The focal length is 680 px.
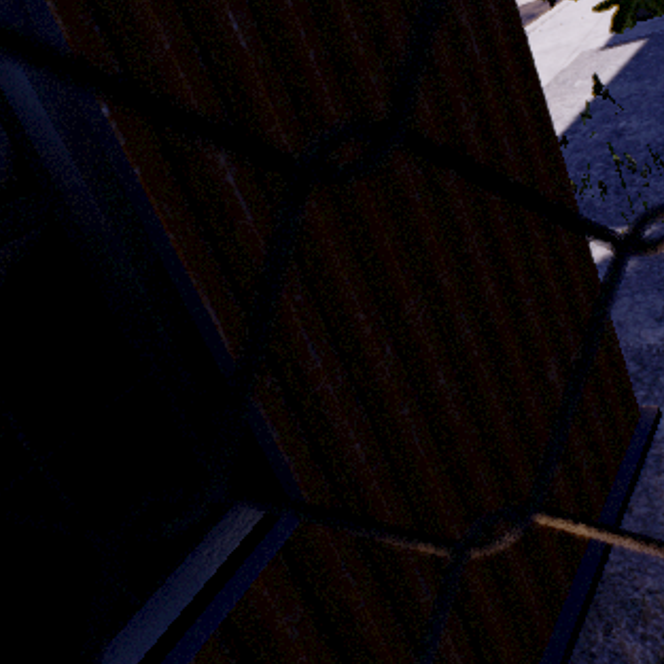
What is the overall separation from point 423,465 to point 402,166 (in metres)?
0.71

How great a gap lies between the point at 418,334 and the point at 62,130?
93 cm

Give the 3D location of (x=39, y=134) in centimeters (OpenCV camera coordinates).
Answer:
(-47, -33, 108)

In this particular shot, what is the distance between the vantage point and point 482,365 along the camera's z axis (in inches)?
73.0

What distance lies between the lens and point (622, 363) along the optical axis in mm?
2578

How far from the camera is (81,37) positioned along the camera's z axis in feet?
3.29

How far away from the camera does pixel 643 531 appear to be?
7.78 feet

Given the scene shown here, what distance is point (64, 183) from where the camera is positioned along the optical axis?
112 centimetres

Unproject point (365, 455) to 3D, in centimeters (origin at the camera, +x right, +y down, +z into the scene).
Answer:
(7, 25, 151)

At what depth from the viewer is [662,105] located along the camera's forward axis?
5434 millimetres

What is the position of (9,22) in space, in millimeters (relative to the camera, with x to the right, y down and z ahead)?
(-486, -471, 977)

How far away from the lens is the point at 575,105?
641 centimetres

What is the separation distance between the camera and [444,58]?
1.71 metres

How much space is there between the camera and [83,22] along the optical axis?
1.00m

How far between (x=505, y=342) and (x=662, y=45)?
6806 millimetres

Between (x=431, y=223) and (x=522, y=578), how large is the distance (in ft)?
3.44
